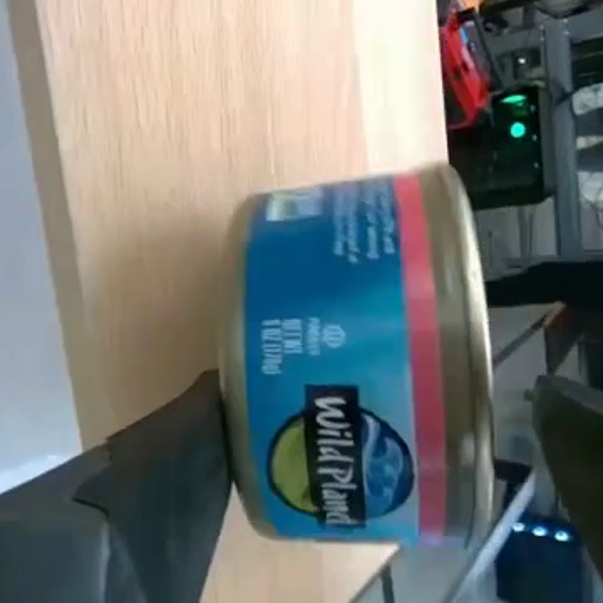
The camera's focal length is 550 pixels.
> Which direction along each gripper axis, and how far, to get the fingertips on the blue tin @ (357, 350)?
left 0.9 centimeters, up 1.7 centimeters and back 1.4 centimeters
